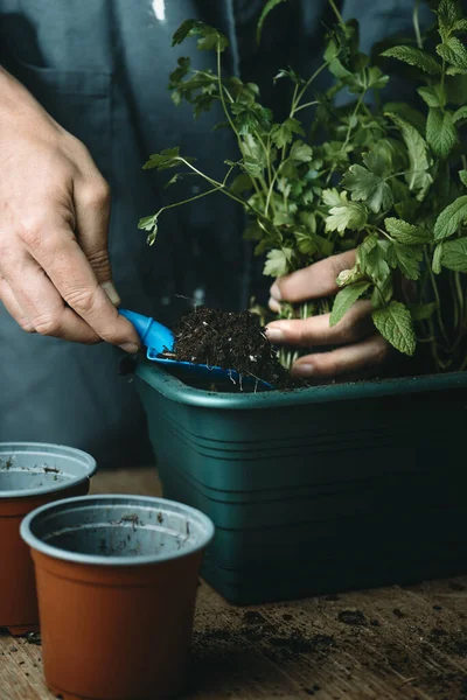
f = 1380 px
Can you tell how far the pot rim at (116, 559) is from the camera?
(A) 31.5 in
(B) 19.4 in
A

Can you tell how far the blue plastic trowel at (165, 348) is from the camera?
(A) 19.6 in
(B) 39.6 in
B

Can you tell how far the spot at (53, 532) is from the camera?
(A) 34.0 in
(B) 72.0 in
A

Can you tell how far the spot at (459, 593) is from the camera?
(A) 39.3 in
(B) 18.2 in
A

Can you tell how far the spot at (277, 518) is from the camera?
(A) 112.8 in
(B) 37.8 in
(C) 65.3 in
B

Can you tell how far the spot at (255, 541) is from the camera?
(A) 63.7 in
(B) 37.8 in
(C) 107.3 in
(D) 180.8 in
B

